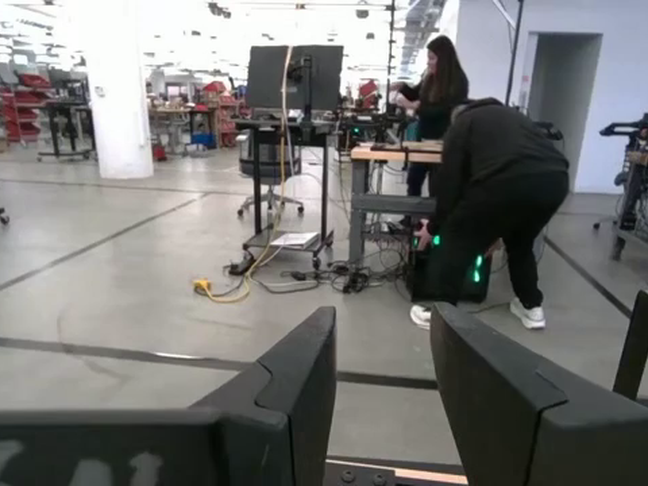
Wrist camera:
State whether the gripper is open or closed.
The gripper is open, with a gap between its two fingers.

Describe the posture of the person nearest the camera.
bent over

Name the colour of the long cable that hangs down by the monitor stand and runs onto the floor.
The cable is yellow.

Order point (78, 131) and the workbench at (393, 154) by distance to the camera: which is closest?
the workbench at (393, 154)

